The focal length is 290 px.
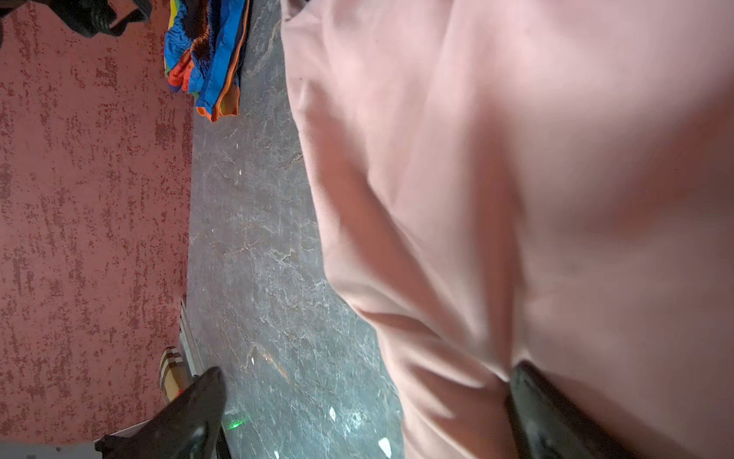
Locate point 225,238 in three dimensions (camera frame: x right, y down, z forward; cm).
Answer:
(-17.6, 1.0, 35.9)

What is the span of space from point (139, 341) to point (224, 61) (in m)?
0.581

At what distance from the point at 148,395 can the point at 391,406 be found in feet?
2.431

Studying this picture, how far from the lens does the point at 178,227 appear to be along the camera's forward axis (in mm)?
568

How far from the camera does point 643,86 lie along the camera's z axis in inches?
2.47

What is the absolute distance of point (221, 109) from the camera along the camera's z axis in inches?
11.68

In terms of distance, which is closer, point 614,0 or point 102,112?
point 614,0

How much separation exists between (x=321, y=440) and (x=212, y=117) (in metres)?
0.291

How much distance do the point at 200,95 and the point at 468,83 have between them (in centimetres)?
30.5

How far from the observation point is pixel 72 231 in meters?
0.469

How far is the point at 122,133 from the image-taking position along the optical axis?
46.8 centimetres

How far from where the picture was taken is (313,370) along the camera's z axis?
20.7 cm

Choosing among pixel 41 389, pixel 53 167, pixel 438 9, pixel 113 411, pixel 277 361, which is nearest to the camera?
pixel 438 9

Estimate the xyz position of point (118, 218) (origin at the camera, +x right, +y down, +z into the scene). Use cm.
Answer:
(-43.4, -1.9, 50.2)

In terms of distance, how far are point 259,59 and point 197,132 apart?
0.869 ft

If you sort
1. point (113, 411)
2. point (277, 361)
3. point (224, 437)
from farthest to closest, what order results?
1. point (113, 411)
2. point (224, 437)
3. point (277, 361)

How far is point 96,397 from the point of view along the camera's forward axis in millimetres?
576

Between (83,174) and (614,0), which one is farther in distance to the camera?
(83,174)

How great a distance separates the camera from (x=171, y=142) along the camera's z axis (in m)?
0.515

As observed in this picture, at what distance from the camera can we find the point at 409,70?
97 millimetres

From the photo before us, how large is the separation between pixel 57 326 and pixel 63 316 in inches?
0.73

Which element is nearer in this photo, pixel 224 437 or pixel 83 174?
pixel 224 437

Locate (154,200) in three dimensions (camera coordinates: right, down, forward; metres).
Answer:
(-0.389, -0.051, 0.527)
